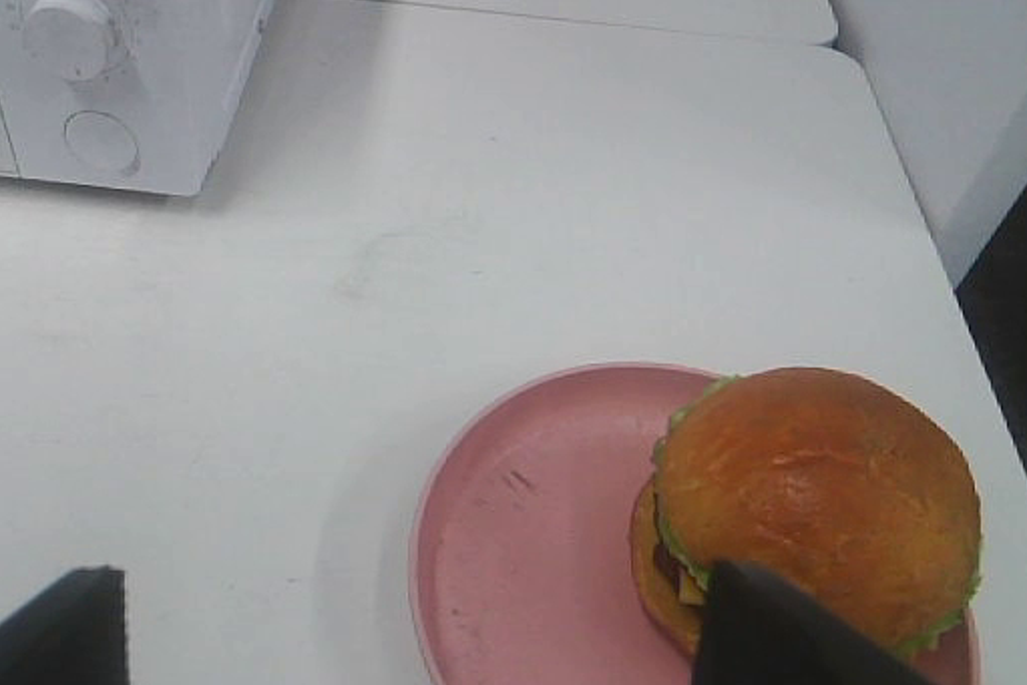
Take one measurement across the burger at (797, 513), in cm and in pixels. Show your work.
Real size: about 11.9 cm
Endpoints: (634, 511), (979, 517)
Apparent size = sqrt((979 - 634)^2 + (517 - 511)^2) = 345 px
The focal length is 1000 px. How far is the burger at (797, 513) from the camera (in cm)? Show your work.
Distance = focal length * real size / apparent size = 1000 * 11.9 / 345 = 34.5 cm
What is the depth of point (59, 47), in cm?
43.8
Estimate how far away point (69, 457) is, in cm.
42.9
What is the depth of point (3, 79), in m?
0.47
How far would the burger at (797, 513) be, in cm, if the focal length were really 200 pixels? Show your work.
Distance = focal length * real size / apparent size = 200 * 11.9 / 345 = 6.9 cm
